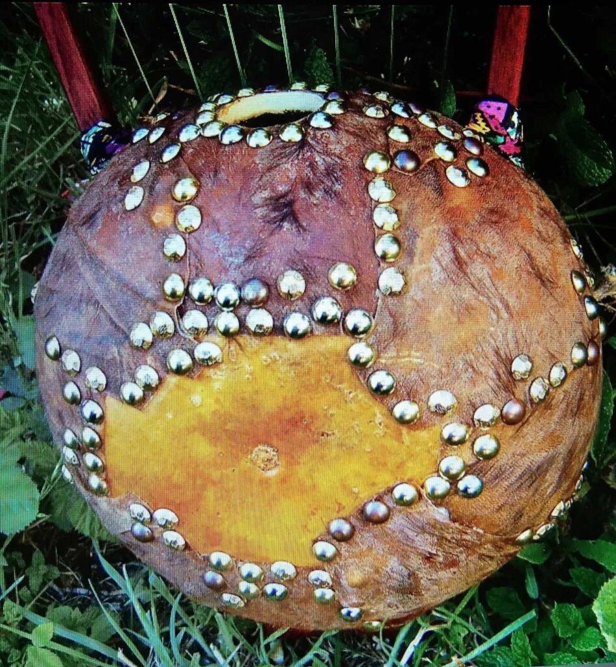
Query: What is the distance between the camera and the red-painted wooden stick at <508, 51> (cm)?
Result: 65.3 cm or so.
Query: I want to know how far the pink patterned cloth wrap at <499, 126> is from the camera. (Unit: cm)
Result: About 66.4 cm from the camera.
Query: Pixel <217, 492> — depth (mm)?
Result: 603 mm, roughly.
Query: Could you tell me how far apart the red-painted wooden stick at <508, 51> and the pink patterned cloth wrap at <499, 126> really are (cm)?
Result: That's roughly 4.2 cm.
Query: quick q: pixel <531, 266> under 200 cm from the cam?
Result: Yep
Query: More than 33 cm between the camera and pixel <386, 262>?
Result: Yep
